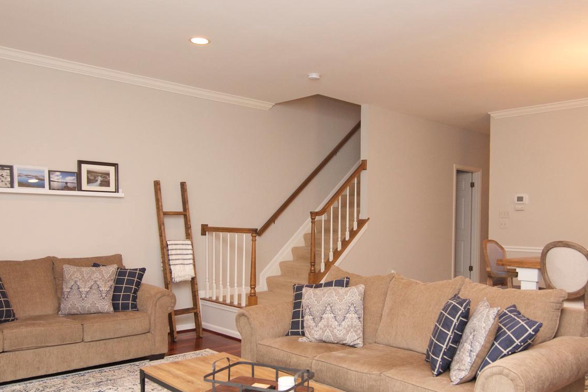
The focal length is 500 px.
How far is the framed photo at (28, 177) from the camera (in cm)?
489.9
